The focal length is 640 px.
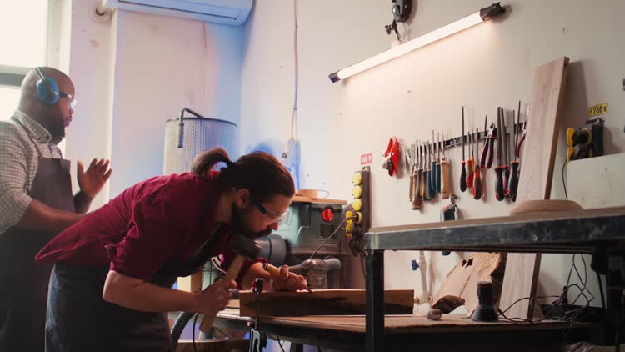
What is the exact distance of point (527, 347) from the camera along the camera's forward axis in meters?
1.54

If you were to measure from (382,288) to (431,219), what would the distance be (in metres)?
1.54

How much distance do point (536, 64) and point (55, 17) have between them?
3.72m

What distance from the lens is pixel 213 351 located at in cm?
278

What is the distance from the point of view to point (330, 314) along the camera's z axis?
1.88 m

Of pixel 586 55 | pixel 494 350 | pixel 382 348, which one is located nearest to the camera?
pixel 382 348

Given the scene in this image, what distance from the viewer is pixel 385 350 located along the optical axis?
122cm

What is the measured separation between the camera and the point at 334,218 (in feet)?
10.4

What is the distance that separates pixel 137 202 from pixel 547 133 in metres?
1.32

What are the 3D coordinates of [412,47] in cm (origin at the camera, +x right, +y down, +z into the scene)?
(43, -56, 275)

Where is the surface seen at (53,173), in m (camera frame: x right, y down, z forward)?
(-1.04, -0.01, 2.56)

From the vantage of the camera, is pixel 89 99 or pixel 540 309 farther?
pixel 89 99

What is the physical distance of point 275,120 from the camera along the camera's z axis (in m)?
4.14

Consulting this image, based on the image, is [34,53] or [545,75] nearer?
[545,75]

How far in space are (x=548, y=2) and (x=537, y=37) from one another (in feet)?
0.41

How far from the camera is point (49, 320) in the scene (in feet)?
5.63

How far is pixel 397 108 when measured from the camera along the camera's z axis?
2.95 metres

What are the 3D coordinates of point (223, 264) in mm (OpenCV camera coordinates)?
(-282, 282, 2022)

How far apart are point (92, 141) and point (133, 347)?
9.95ft

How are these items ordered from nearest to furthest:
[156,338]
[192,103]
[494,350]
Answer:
[494,350] < [156,338] < [192,103]

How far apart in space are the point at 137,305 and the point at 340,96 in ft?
6.99

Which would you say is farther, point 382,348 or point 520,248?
point 520,248

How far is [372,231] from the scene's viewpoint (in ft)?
3.90
